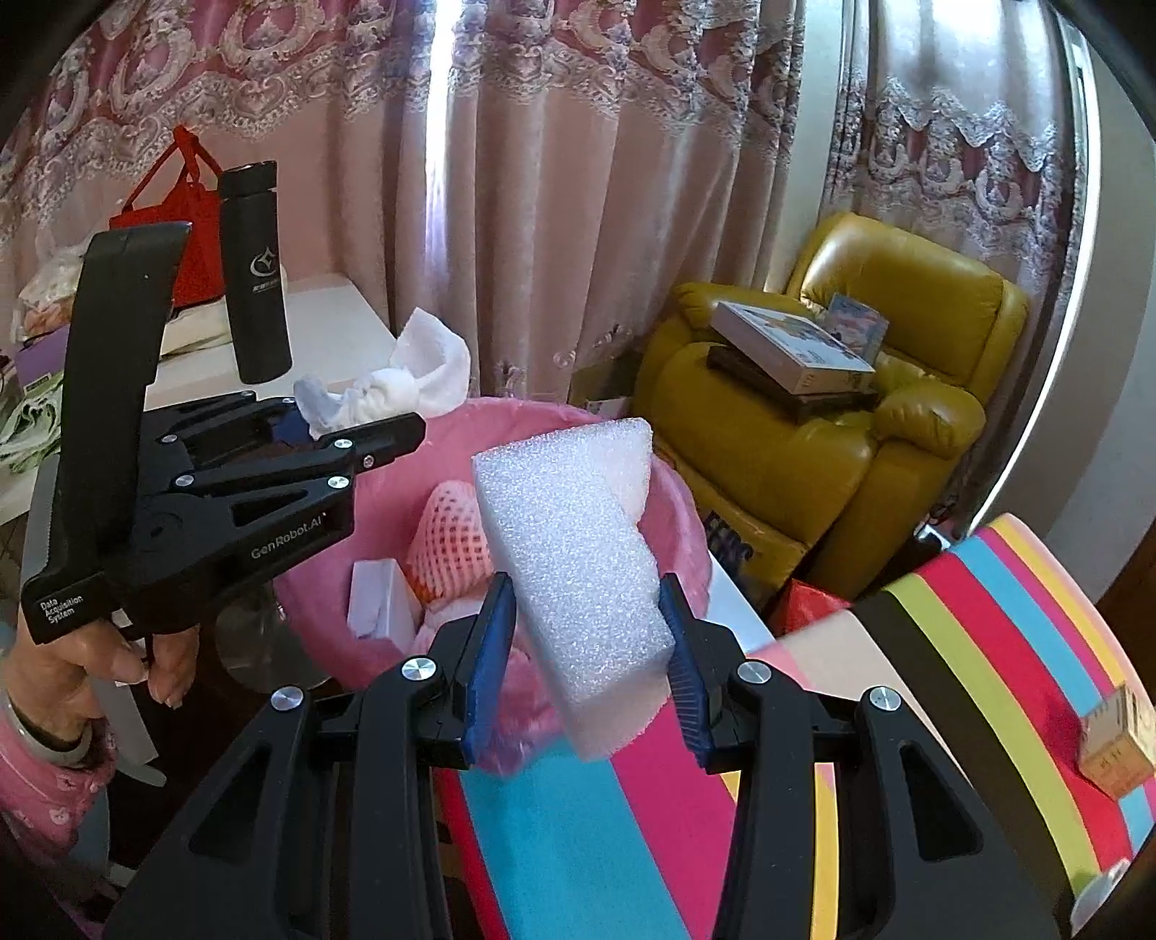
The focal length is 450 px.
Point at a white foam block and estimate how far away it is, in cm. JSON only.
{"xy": [579, 562], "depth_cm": 10.9}
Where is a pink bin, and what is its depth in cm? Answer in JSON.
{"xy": [391, 494], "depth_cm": 32.2}
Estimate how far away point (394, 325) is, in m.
0.860
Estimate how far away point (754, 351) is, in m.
0.915
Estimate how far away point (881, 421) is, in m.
0.770
